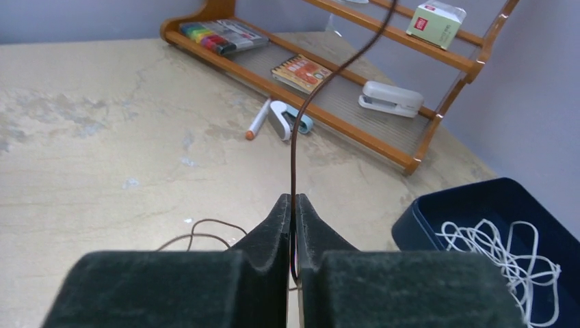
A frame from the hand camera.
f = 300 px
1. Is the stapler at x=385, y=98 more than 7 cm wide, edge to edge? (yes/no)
no
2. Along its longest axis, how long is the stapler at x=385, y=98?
10.3 cm
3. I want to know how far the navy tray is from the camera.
41.6 cm
